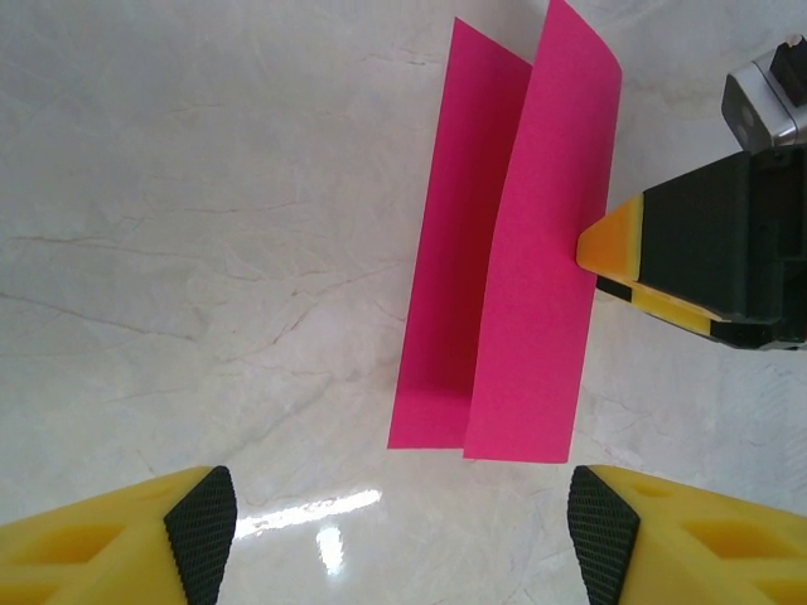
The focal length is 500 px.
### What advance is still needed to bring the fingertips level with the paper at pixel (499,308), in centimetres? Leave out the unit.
11.2

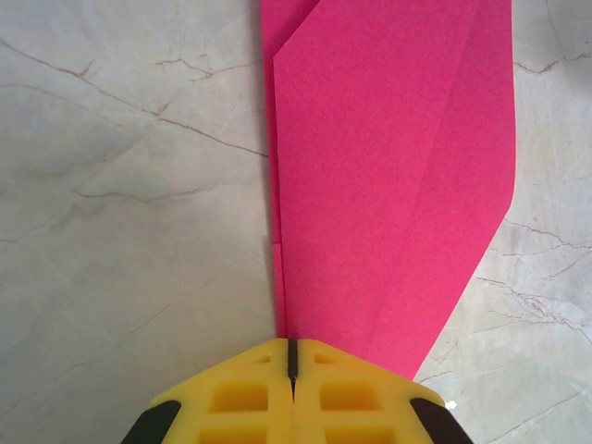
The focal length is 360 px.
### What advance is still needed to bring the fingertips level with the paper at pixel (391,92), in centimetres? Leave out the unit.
3.4

